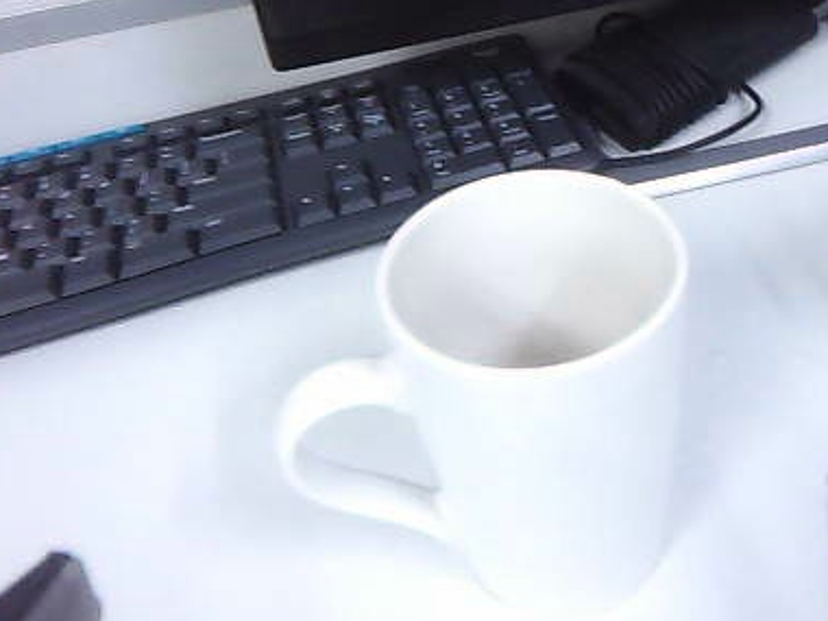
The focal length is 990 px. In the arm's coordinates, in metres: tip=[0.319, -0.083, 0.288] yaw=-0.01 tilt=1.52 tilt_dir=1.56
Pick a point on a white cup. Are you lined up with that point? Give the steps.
White cup: pixel (530, 290)
Going straight down, the gripper lands: below the picture
Gap right in the picture: about -0.009 m
Gap up in the picture: about 0.187 m
Picture right, in the arm's axes = (cos(yaw), sin(yaw)) = (cos(-0.01), sin(-0.01)) = (1.000, -0.010)
Picture up, in the arm's axes = (-sin(yaw), cos(yaw)) = (0.010, 1.000)
Move = gap right * picture right + gap up * picture up = -0.009 * (1.000, -0.010) + 0.187 * (0.010, 1.000) = (-0.007, 0.187) m
Target = tip + move = (0.319, -0.083) + (-0.007, 0.187) = (0.312, 0.104) m
Length of the move = sqrt((-0.007)^2 + 0.187^2) = 0.187 m
Lined up (within 0.02 m)? 0.187 >= 0.02, so no
